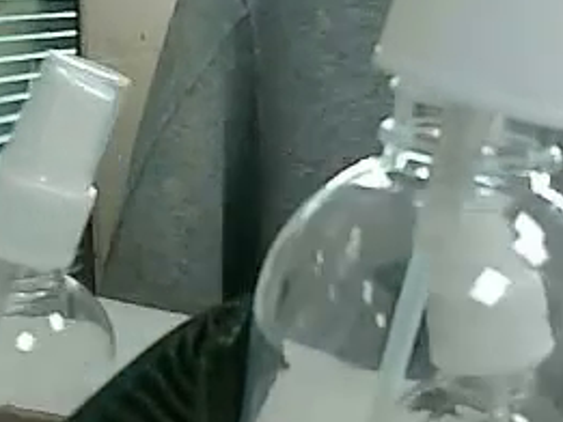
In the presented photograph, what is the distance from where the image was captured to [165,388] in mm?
109

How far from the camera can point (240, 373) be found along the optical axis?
121mm

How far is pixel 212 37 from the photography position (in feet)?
1.549

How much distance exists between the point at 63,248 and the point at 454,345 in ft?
0.395

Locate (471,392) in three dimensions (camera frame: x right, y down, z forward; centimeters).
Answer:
(2.1, 2.0, 10.8)

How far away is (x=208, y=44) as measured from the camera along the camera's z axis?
47.4 centimetres

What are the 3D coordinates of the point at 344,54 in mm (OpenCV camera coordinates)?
(28, -71, 436)

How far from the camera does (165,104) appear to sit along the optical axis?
0.489 meters

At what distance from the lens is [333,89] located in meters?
0.442

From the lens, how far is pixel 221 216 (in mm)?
494

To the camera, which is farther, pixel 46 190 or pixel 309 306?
pixel 46 190

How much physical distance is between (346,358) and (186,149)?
0.379 meters

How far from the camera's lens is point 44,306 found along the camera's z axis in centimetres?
21.4

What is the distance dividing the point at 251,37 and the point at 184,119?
0.052m

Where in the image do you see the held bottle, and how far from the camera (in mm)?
(430, 414), 109 mm

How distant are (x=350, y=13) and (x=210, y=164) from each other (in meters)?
0.107
